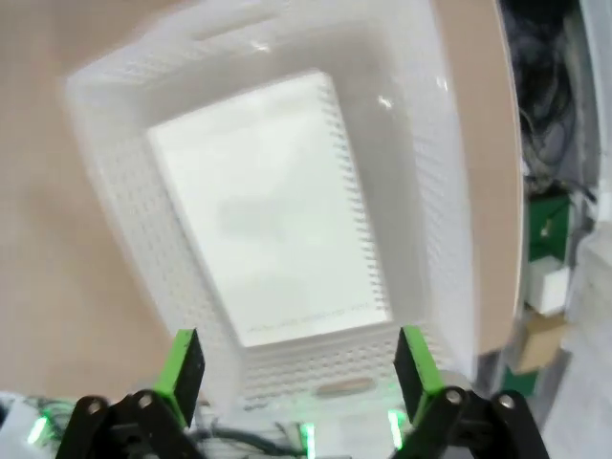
What's the depth of the point at 141,239 in this frame?
Answer: Along the camera's viewing axis, the point at 141,239 is 0.211 m out.
From this vantage point, how far off is the point at 520,242?
Answer: The photo places the point at 520,242 at a depth of 0.282 m.
Which one is closer up, the point at 268,219 or the point at 519,346?
Answer: Comparing how far the point at 268,219 and the point at 519,346 are from the camera, the nearer is the point at 268,219.
Range to the point at 436,40?
Answer: The z-distance from the camera to the point at 436,40 is 0.154 m.
Now find how far the point at 328,284 is from the point at 519,346.
Answer: In the real scene, the point at 519,346 and the point at 328,284 are separated by 1.341 m, point to point.
